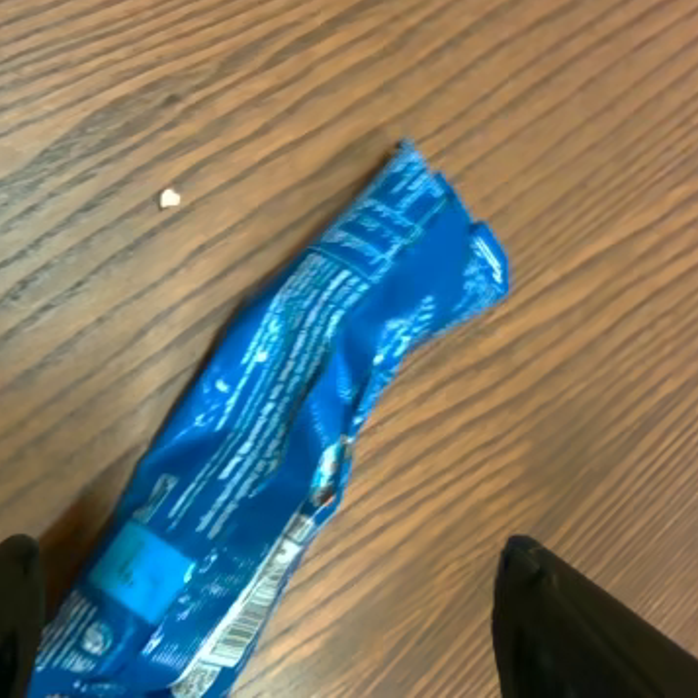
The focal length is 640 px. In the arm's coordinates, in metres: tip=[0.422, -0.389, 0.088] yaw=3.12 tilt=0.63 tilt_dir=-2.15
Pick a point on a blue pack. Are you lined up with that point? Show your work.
Blue pack: at (229, 501)
Going straight down, the gripper lands at: (147, 490)
Error right in the image ≈ 0.020 m
Error up in the image ≈ -0.002 m
Image right, in the arm's axes = (cos(yaw), sin(yaw)) = (cos(3.12), sin(3.12)) = (-1.000, 0.022)
Image up, in the arm's axes = (-sin(yaw), cos(yaw)) = (-0.022, -1.000)
Move = error right × image right + error up × image up = 0.020 × (-1.000, 0.022) + (-0.002) × (-0.022, -1.000) = (-0.020, 0.002) m
New position = tip + move = (0.422, -0.389) + (-0.020, 0.002) = (0.402, -0.387) m
Distance to move = √((-0.020)² + 0.002²) = 0.02010 m
Lined up (within 0.02 m)? 0.02010 ≥ 0.02, so no
